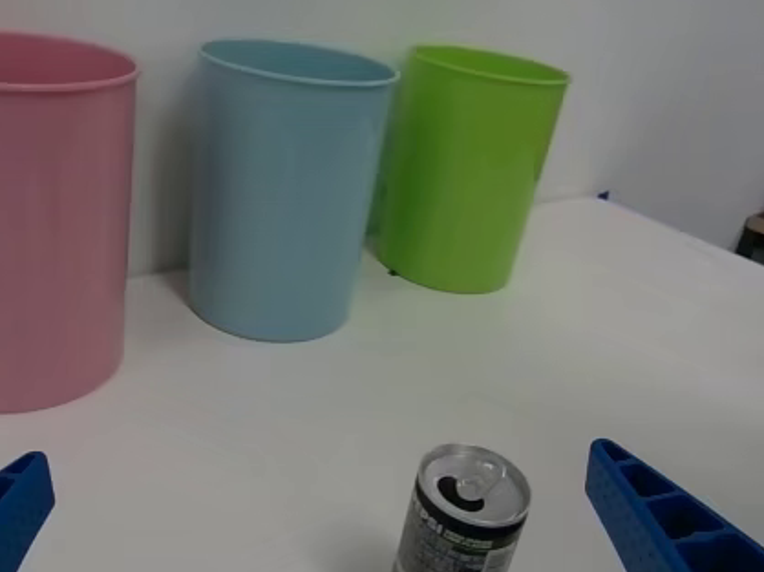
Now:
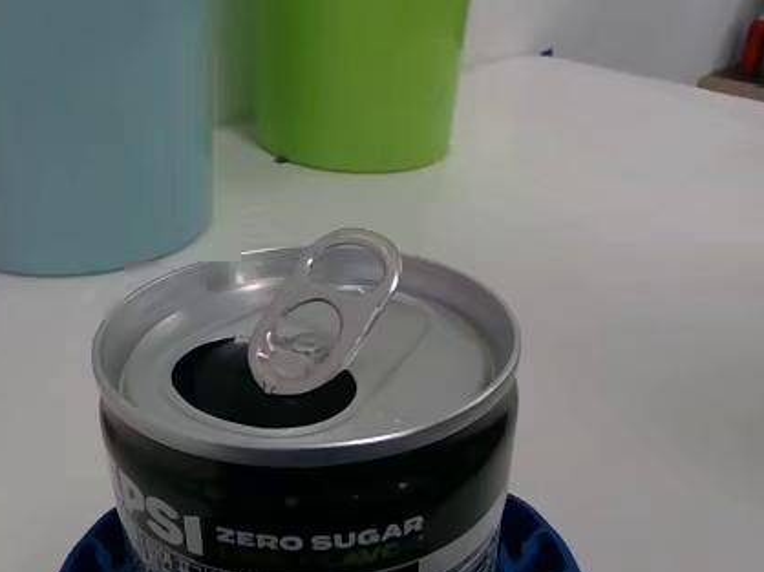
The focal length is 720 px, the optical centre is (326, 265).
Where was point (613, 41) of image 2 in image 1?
[664, 188]
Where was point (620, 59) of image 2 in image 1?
[670, 202]
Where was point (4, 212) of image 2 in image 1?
[242, 298]
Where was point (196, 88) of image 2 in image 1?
[360, 238]
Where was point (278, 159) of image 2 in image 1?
[391, 272]
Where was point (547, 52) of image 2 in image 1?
[604, 194]
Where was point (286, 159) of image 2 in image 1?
[396, 273]
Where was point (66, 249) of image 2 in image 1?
[272, 324]
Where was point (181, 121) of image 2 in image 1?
[349, 258]
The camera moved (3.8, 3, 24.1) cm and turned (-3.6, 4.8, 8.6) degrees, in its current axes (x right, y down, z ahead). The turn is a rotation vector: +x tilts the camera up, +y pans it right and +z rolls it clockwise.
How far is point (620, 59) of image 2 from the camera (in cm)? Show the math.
In image 1: (670, 202)
Lens distortion: small
Corrected for the turn = (670, 202) rotated by (3.6, -4.8, -8.6) degrees = (586, 114)
Parallax in y = 114 - 59 = 55 px
Pixels from centre = 114 - 265 = -151 px
Depth = (focal length * move down - pixels from centre * move ahead) / parallax = (720 * 3 - (-151) * 24.1) / 55 = (2160 - (-3639.1)) / 55 = 5799.1 / 55 = 105.4 cm
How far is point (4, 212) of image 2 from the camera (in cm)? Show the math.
In image 1: (242, 298)
Lens distortion: small
Corrected for the turn = (242, 298) rotated by (3.6, -4.8, -8.6) degrees = (183, 270)
Parallax in x = 183 - 4 = 179 px
Pixels from centre = 183 - 326 = -143 px
Depth = (focal length * move right - pixels from centre * move ahead) / parallax = (720 * 3.8 - (-143) * 24.1) / 179 = (2736 - (-3446.3)) / 179 = 6182.3 / 179 = 34.5 cm
